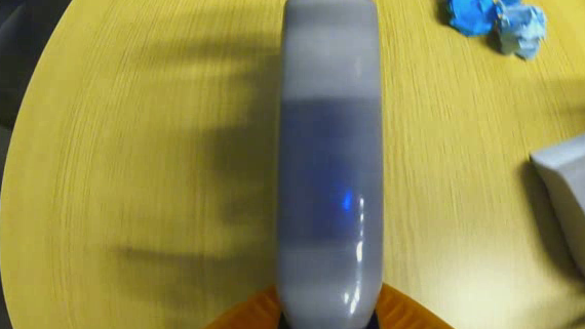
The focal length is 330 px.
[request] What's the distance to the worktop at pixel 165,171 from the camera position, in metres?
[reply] around 0.194 metres
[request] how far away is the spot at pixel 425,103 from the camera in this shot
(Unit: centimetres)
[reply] around 18.7 centimetres
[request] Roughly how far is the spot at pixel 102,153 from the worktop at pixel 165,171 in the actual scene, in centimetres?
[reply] around 5.6 centimetres
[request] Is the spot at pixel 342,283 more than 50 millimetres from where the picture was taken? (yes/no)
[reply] yes
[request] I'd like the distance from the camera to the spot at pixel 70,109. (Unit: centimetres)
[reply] around 21.6 centimetres
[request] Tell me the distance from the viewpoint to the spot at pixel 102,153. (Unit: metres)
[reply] around 0.202 metres
